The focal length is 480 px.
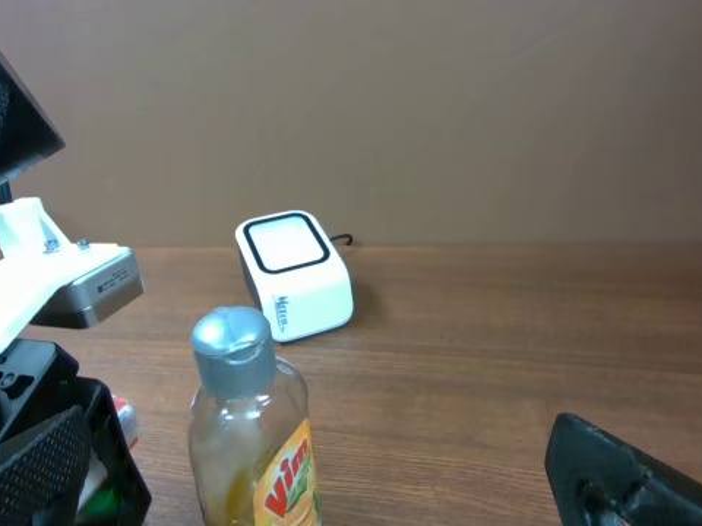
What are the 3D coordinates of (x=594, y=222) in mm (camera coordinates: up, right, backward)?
(49, 293, -593)

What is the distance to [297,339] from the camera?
1.493 feet

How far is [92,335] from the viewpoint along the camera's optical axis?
1.580 feet

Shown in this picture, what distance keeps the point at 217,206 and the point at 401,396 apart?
39.6 centimetres

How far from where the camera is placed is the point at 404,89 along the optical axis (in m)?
0.547

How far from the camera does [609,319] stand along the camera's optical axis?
45.6 centimetres

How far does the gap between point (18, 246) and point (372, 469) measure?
24.5 cm

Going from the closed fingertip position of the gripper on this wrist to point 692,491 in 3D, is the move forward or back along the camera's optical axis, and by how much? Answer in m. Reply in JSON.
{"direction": "back", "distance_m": 0.028}

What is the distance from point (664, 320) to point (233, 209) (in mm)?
505

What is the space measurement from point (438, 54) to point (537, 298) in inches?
11.14

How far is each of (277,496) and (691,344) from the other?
0.388 meters

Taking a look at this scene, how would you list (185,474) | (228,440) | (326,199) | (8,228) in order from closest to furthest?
(228,440)
(8,228)
(185,474)
(326,199)

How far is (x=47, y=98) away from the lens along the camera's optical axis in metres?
0.602

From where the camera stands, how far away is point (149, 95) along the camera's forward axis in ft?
1.917

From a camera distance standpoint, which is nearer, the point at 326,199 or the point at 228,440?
the point at 228,440

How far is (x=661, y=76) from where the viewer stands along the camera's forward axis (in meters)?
0.510

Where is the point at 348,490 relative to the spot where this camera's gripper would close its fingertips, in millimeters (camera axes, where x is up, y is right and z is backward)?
(-110, 5, -206)

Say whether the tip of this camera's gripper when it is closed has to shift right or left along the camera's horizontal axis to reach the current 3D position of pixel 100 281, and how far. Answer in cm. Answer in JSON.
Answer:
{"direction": "left", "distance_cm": 10.3}

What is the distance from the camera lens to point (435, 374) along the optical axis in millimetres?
399

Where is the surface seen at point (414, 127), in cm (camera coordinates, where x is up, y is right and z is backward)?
(16.0, 7.4, -56.5)

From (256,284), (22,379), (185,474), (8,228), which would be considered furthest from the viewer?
(256,284)

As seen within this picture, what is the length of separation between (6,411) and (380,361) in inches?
12.14

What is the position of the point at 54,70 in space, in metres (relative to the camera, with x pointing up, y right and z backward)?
(0.250, -0.384, -0.584)

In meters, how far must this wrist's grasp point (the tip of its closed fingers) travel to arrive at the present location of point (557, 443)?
0.047

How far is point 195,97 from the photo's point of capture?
579 mm

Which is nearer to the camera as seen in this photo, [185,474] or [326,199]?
[185,474]
